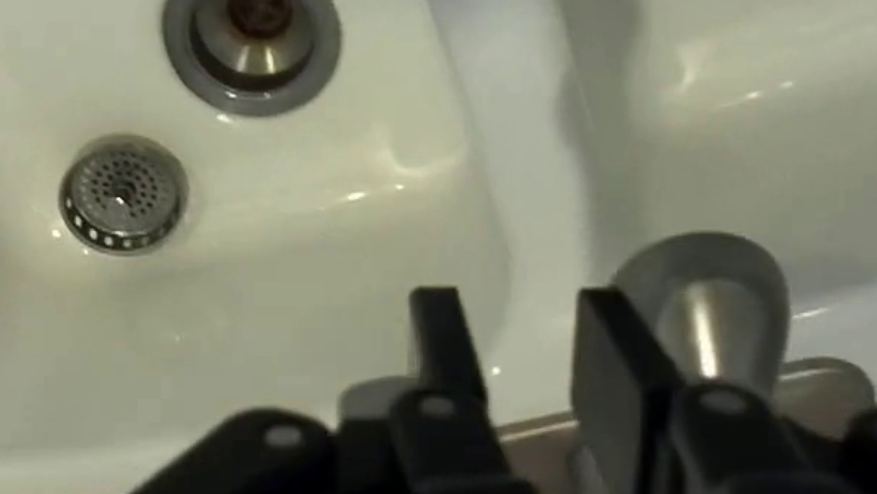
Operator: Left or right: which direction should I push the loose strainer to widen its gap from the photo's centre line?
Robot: left
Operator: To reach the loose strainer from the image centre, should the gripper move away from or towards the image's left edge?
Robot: towards
